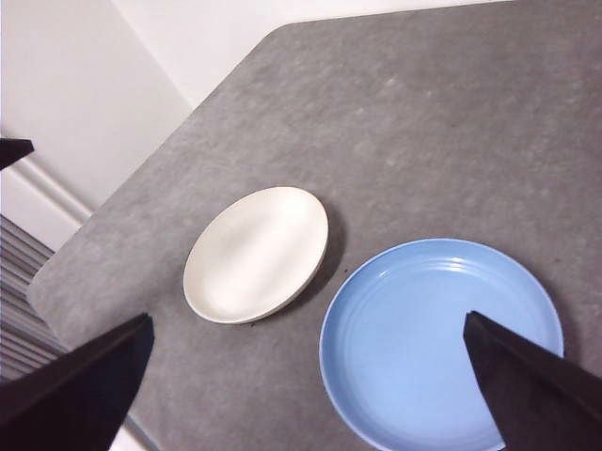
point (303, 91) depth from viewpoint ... 0.747 meters
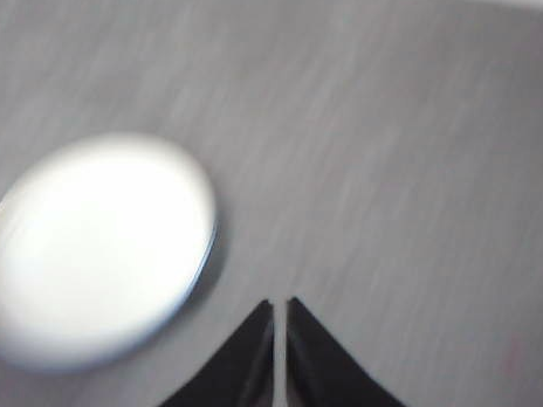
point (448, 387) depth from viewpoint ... 0.407 meters
